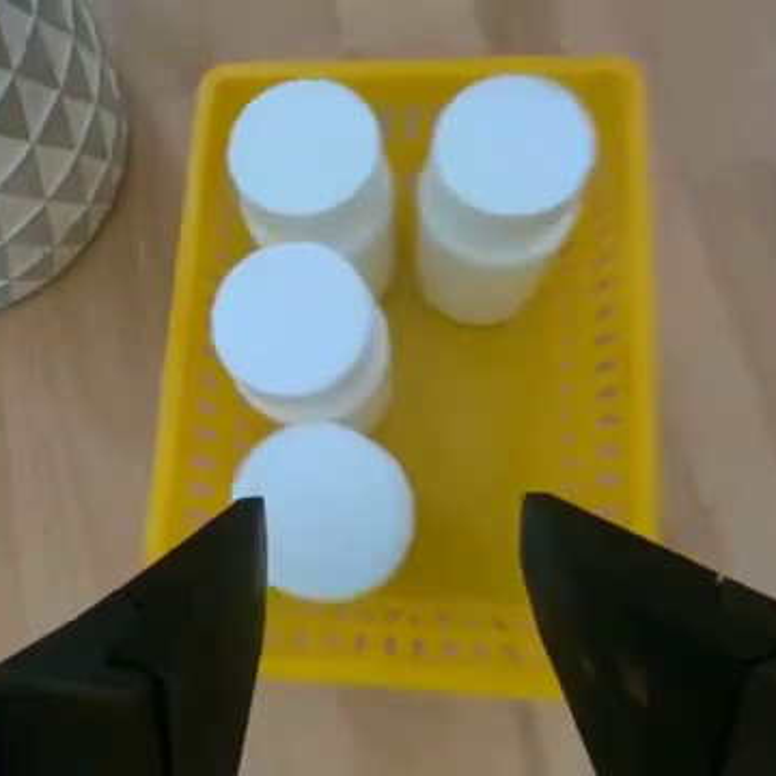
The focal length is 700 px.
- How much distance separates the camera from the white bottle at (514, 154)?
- 15 centimeters.
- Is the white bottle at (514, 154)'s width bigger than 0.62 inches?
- Yes.
